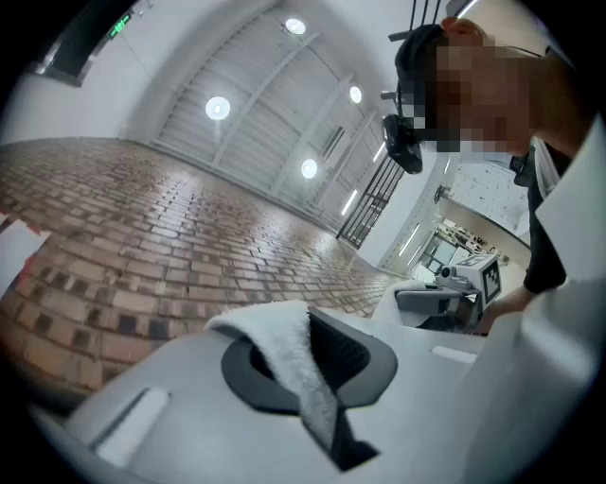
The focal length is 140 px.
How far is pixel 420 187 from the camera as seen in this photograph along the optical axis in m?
2.66

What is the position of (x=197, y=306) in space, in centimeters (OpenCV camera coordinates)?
(-28.5, 17.7, 31.3)

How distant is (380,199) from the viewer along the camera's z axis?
3.56m

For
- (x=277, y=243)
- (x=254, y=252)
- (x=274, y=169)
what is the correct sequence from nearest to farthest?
(x=254, y=252), (x=277, y=243), (x=274, y=169)

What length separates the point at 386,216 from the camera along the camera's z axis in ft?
10.28

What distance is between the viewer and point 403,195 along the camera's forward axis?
9.586 ft

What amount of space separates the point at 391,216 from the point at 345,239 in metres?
1.44

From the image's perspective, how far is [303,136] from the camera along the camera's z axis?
144.78 inches

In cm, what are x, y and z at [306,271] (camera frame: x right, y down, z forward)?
(1.9, 20.1, 92.3)

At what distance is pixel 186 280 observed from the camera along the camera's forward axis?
1.177ft

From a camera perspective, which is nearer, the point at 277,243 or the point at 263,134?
the point at 277,243

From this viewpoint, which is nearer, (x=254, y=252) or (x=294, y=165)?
(x=254, y=252)

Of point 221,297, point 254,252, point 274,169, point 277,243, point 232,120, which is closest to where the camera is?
point 221,297

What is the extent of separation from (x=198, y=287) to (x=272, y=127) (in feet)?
14.21

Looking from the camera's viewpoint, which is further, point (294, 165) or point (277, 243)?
point (294, 165)

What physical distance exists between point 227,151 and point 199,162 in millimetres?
743

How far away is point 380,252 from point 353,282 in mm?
2228

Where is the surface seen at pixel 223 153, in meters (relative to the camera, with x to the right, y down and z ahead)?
(-1.972, -2.186, 2.960)

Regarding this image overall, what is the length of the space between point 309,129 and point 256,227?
4124 millimetres

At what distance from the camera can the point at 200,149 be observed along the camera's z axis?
2608 mm

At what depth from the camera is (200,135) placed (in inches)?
96.02

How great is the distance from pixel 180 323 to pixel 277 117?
15.075 feet

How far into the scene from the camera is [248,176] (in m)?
3.58
